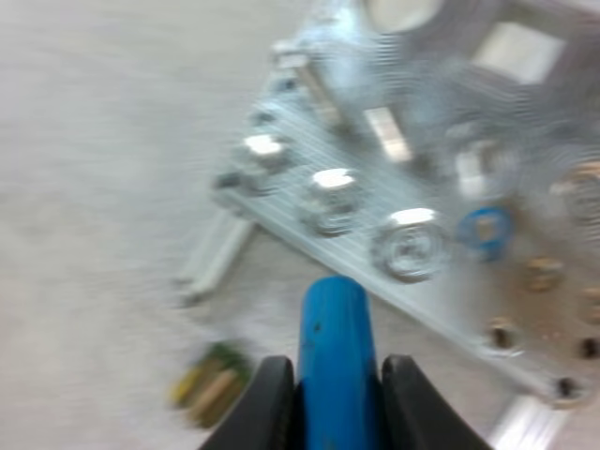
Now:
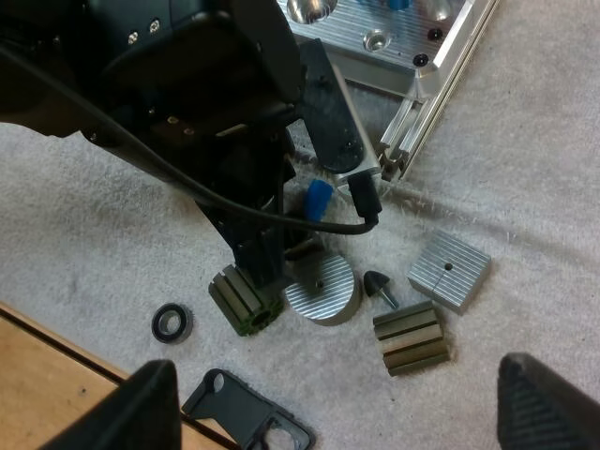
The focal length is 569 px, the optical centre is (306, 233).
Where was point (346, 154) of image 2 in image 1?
out of view
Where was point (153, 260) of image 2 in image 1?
out of view
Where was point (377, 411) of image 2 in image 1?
out of view
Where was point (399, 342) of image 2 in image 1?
out of view
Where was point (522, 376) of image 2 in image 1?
on the gripper
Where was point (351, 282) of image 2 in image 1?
out of view
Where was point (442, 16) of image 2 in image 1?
out of view
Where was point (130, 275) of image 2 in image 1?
out of view
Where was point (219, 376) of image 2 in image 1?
out of view
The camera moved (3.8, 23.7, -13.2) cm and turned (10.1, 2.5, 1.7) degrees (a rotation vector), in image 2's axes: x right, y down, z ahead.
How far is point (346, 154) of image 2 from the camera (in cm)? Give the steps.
Same point in image 1: out of view, so can't triangulate
Depth ≈ 27.5 cm
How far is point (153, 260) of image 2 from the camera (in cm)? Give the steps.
Same point in image 1: out of view, so can't triangulate
Depth ≈ 47.0 cm
